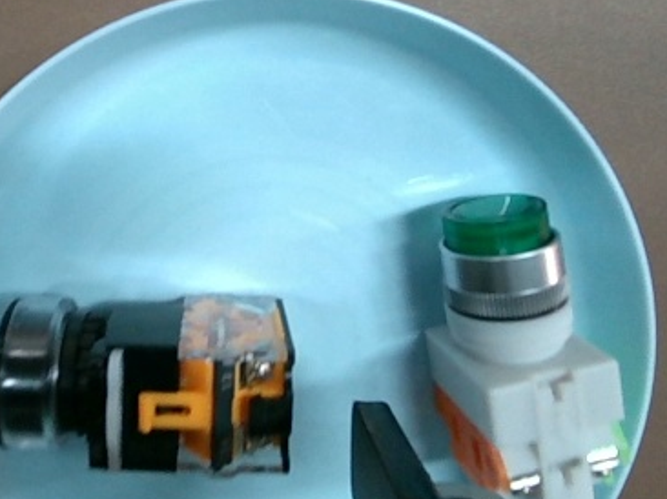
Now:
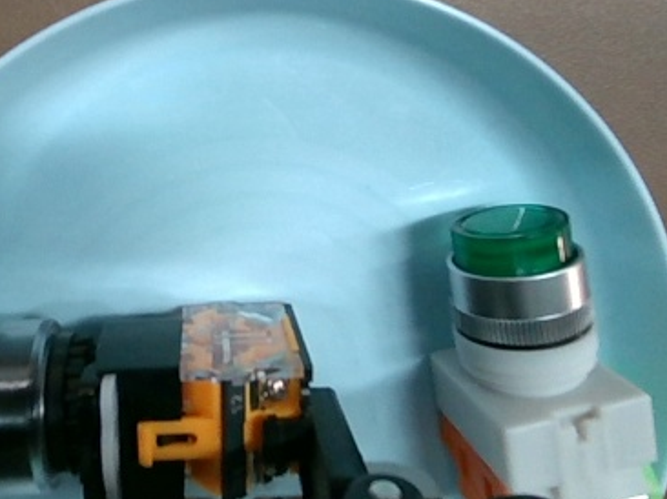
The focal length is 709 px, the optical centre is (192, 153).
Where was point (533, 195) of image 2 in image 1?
[517, 186]
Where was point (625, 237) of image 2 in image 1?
[600, 223]
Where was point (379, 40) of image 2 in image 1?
[378, 47]
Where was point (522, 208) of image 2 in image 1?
[507, 197]
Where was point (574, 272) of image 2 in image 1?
[551, 252]
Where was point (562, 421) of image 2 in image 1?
[539, 384]
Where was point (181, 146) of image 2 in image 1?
[200, 142]
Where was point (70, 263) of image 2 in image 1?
[100, 247]
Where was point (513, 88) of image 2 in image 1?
[498, 90]
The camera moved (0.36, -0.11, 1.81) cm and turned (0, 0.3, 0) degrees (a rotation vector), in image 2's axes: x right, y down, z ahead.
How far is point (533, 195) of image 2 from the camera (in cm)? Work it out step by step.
In image 1: (517, 186)
Lens distortion: small
With the camera's turn undone = (517, 186) rotated by (0, -0.3, 0) degrees = (513, 186)
Shift in x = 513 - 533 = -20 px
Pixels from centre = 513 - 192 = 321 px
Depth = (focal length * move right - pixels from centre * move ahead) / shift = (709 * 0.36 - 321 * 1.81) / (-20) = (255.24 - 581.01) / (-20) = -325.77 / (-20) = 16.3 cm
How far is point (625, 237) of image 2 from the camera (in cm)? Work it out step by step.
In image 1: (600, 223)
Lens distortion: small
With the camera's turn undone = (600, 223) rotated by (0, -0.3, 0) degrees = (595, 223)
Shift in x = 595 - 625 = -30 px
Pixels from centre = 595 - 192 = 403 px
Depth = (focal length * move right - pixels from centre * move ahead) / shift = (709 * 0.36 - 403 * 1.81) / (-30) = (255.24 - 729.43) / (-30) = -474.19 / (-30) = 15.8 cm
